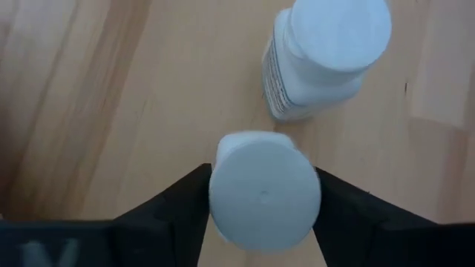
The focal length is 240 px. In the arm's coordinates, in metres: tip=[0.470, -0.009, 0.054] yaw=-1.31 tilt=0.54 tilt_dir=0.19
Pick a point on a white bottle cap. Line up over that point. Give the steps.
White bottle cap: at (264, 184)
Spot straight below the gripper: (261, 177)
Error right in the picture ≈ -0.003 m
Error up in the picture ≈ -0.003 m
Picture right, in the arm's axes = (cos(yaw), sin(yaw)) = (cos(-1.31), sin(-1.31)) = (0.258, -0.966)
Picture up, in the arm's axes = (-sin(yaw), cos(yaw)) = (0.966, 0.258)
Move = error right × picture right + error up × picture up = -0.003 × (0.258, -0.966) + (-0.003) × (0.966, 0.258) = (-0.004, 0.002) m
New position = tip + move = (0.470, -0.009) + (-0.004, 0.002) = (0.466, -0.007) m
Length of the move = √((-0.004)² + 0.002²) = 0.004 m
Lined up before the move (within 0.02 m)? 0.004 < 0.02, so yes
